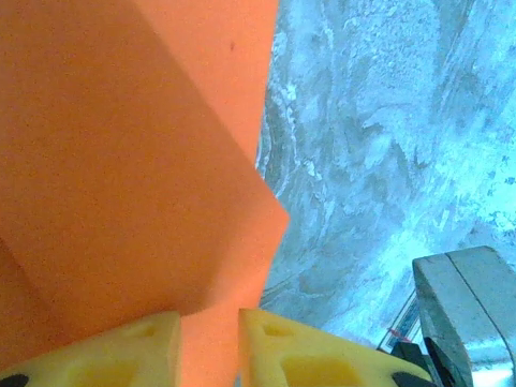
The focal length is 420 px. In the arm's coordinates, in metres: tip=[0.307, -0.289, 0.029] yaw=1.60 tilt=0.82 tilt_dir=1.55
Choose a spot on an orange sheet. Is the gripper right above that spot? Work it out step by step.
Orange sheet: at (14, 67)
Going straight down, the gripper lands at: (185, 316)
Error right in the picture ≈ -0.025 m
Error up in the picture ≈ 0.061 m
Picture right, in the arm's axes = (cos(yaw), sin(yaw)) = (cos(1.60), sin(1.60)) = (-0.029, 1.000)
Picture up, in the arm's axes = (-sin(yaw), cos(yaw)) = (-1.000, -0.029)
Move = error right × picture right + error up × picture up = -0.025 × (-0.029, 1.000) + 0.061 × (-1.000, -0.029) = (-0.060, -0.027) m
Goal = tip + move = (0.307, -0.289) + (-0.060, -0.027) = (0.247, -0.316) m
Length of the move = √((-0.060)² + (-0.027)²) = 0.066 m
Lined up (within 0.02 m)? 0.066 ≥ 0.02, so no
